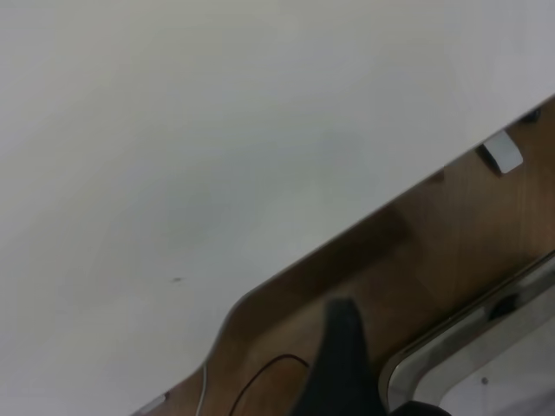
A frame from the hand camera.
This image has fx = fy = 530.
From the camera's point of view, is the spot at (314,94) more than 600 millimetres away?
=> No
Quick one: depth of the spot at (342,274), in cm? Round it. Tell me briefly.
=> From where the picture was taken, the spot at (342,274) is about 112 centimetres away.
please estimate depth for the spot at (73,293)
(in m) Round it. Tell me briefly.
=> The distance between the lens and the spot at (73,293) is 0.36 metres.
